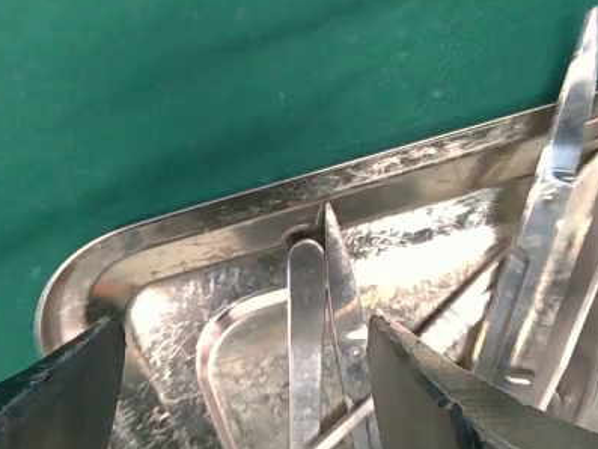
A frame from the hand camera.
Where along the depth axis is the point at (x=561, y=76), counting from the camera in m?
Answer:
Around 0.159m.
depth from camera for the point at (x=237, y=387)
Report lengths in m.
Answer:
0.181m from the camera.
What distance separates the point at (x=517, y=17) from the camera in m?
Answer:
Maybe 0.153m.
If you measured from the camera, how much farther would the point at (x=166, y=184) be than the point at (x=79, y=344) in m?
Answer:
0.037m farther.
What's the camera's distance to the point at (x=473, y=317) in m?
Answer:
0.181m or so.
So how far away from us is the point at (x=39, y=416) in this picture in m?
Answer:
I'd estimate 0.091m.
